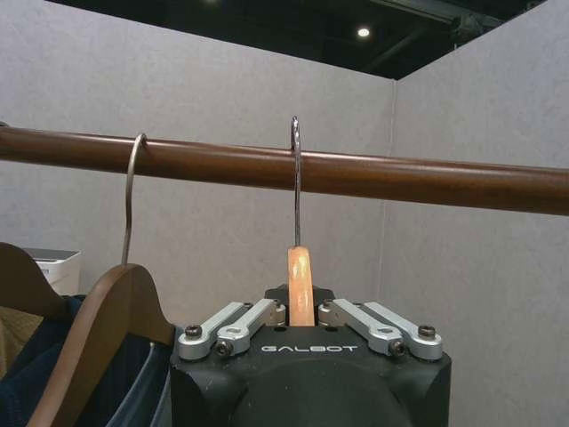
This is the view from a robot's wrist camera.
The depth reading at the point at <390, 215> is 6.7 feet.
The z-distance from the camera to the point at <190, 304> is 6.2 feet.
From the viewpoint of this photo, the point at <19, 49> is 5.3 feet away.
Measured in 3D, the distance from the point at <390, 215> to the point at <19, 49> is 6.7 feet.
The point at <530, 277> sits 4.0 feet from the camera.
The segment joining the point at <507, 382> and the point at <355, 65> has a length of 15.4 feet.
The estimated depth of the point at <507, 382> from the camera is 4.1 feet.
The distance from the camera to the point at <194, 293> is 6.2 feet.
